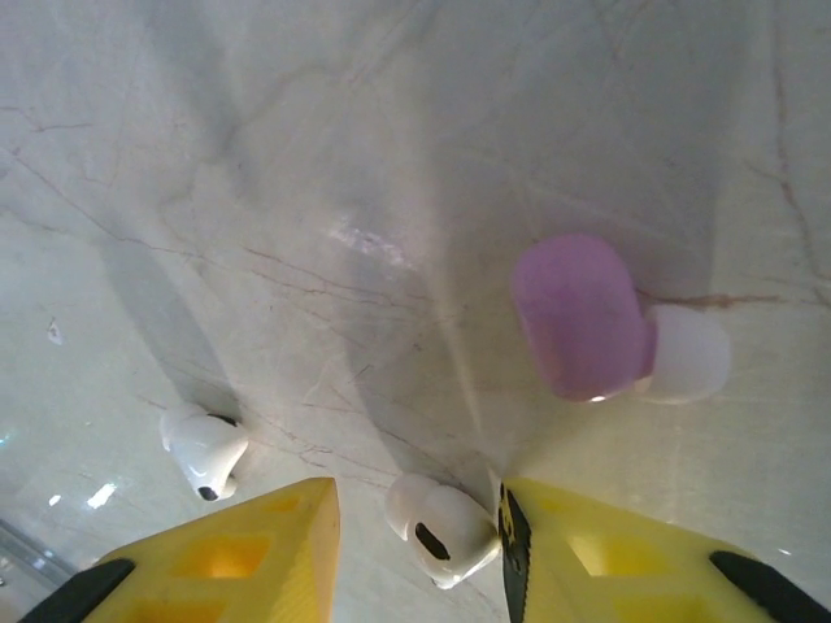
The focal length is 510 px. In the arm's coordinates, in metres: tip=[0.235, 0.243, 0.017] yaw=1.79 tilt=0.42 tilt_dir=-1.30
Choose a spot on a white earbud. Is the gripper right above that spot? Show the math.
White earbud: at (442, 526)
Going straight down, the gripper lands at: (417, 505)
Error right in the picture ≈ 0.005 m
Error up in the picture ≈ -0.001 m
Picture right, in the arm's axes = (cos(yaw), sin(yaw)) = (cos(1.79), sin(1.79)) = (-0.217, 0.976)
Picture up, in the arm's axes = (-sin(yaw), cos(yaw)) = (-0.976, -0.217)
Move = error right * picture right + error up * picture up = 0.005 * (-0.217, 0.976) + (-0.001) * (-0.976, -0.217) = (0.000, 0.005) m
Goal = tip + move = (0.235, 0.243) + (0.000, 0.005) = (0.235, 0.248) m
Length of the move = sqrt(0.000^2 + 0.005^2) = 0.005 m
Lined up (within 0.02 m)? 0.005 < 0.02, so yes
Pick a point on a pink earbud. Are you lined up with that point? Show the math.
Pink earbud: at (581, 316)
Going straight down, the gripper lands at: (417, 505)
Error right in the picture ≈ 0.023 m
Error up in the picture ≈ 0.046 m
Picture right, in the arm's axes = (cos(yaw), sin(yaw)) = (cos(1.79), sin(1.79)) = (-0.217, 0.976)
Picture up, in the arm's axes = (-sin(yaw), cos(yaw)) = (-0.976, -0.217)
Move = error right * picture right + error up * picture up = 0.023 * (-0.217, 0.976) + 0.046 * (-0.976, -0.217) = (-0.050, 0.012) m
Goal = tip + move = (0.235, 0.243) + (-0.050, 0.012) = (0.185, 0.255) m
Length of the move = sqrt((-0.050)^2 + 0.012^2) = 0.051 m
Lined up (within 0.02 m)? 0.051 >= 0.02, so no
